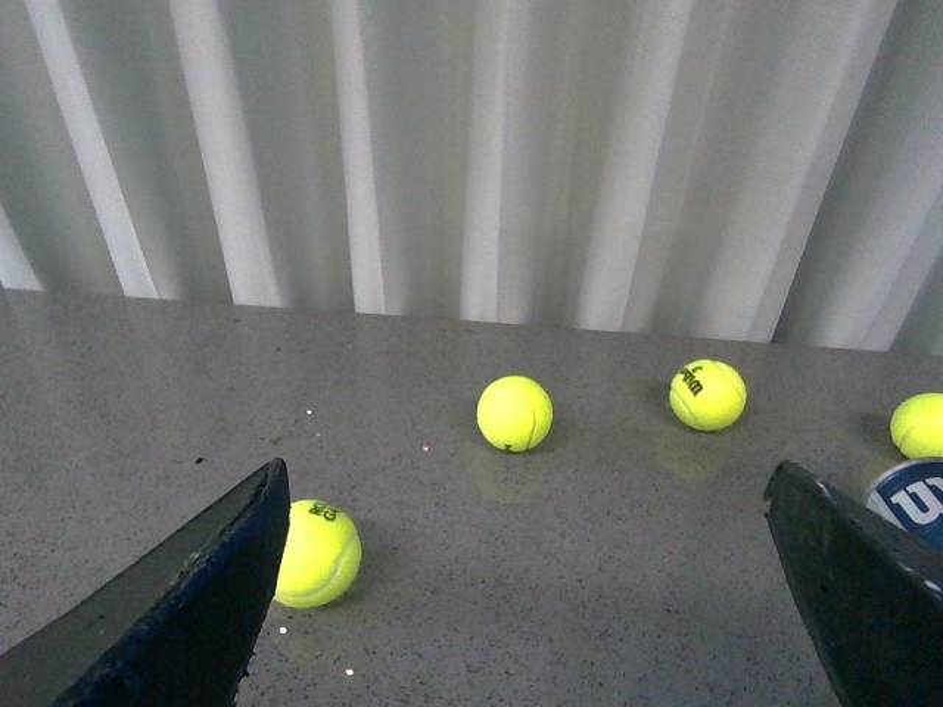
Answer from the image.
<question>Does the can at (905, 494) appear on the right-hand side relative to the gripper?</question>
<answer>Yes</answer>
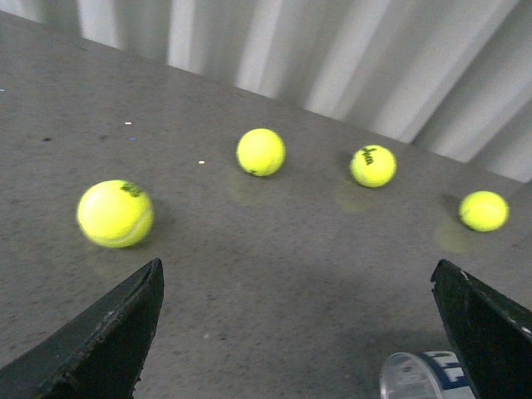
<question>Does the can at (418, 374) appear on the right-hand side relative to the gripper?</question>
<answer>Yes</answer>
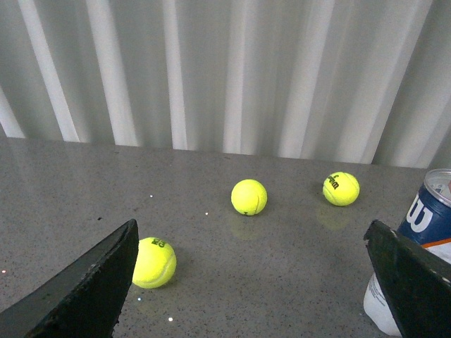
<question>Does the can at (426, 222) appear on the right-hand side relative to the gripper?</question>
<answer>Yes</answer>
